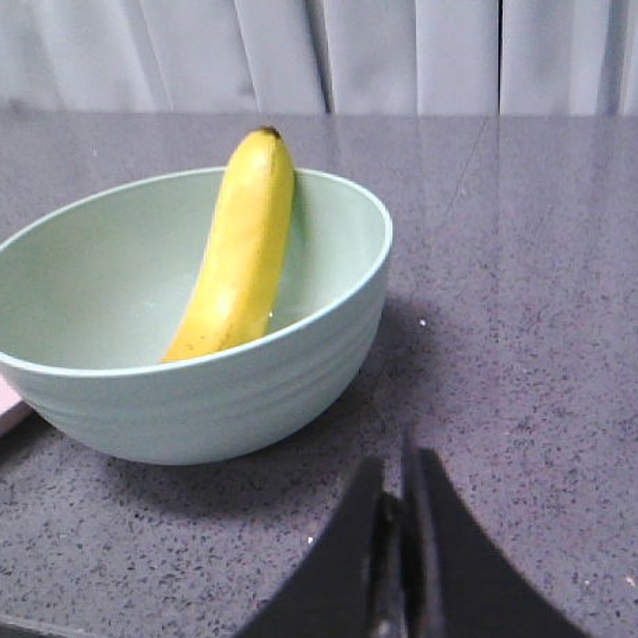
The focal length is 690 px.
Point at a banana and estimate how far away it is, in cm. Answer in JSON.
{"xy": [236, 289], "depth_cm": 36.1}
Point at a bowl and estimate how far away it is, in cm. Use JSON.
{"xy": [74, 307], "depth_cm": 37.6}
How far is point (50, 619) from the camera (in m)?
0.278
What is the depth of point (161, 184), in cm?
40.8
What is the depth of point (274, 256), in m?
0.377
